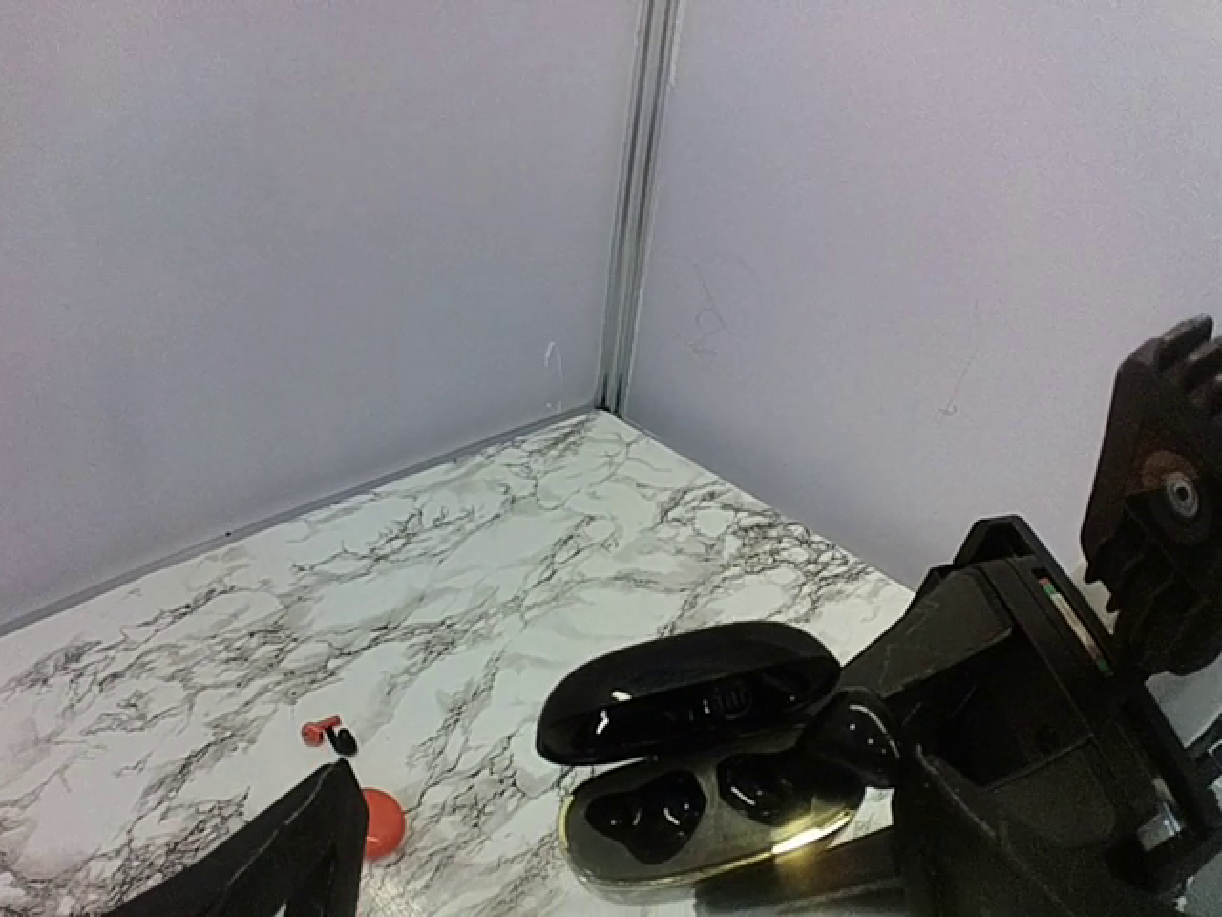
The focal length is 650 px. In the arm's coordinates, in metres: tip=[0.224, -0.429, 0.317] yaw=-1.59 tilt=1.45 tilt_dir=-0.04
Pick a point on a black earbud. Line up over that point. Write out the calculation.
Black earbud: at (655, 816)
Going straight down, the gripper lands at: (624, 824)
Offset right in the picture ≈ 0.006 m
Offset up in the picture ≈ 0.001 m
Picture right, in the arm's axes = (cos(yaw), sin(yaw)) = (cos(-1.59), sin(-1.59)) = (-0.019, -1.000)
Picture up, in the arm's axes = (-sin(yaw), cos(yaw)) = (1.000, -0.019)
Move = offset right · picture right + offset up · picture up = 0.006 · (-0.019, -1.000) + 0.001 · (1.000, -0.019) = (0.001, -0.006) m
New position = tip + move = (0.224, -0.429) + (0.001, -0.006) = (0.225, -0.435) m
Length of the move = √(0.001² + (-0.006)²) = 0.006 m
Lined up already (within 0.02 m)? 0.006 < 0.02, so yes
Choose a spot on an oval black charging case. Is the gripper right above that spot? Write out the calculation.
Oval black charging case: at (707, 707)
Going straight down, the gripper lands at: (624, 824)
Offset right in the picture ≈ 0.014 m
Offset up in the picture ≈ 0.017 m
Picture right, in the arm's axes = (cos(yaw), sin(yaw)) = (cos(-1.59), sin(-1.59)) = (-0.019, -1.000)
Picture up, in the arm's axes = (-sin(yaw), cos(yaw)) = (1.000, -0.019)
Move = offset right · picture right + offset up · picture up = 0.014 · (-0.019, -1.000) + 0.017 · (1.000, -0.019) = (0.017, -0.014) m
New position = tip + move = (0.224, -0.429) + (0.017, -0.014) = (0.241, -0.443) m
Length of the move = √(0.017² + (-0.014)²) = 0.022 m
Lined up (within 0.02 m)? 0.022 ≥ 0.02, so no
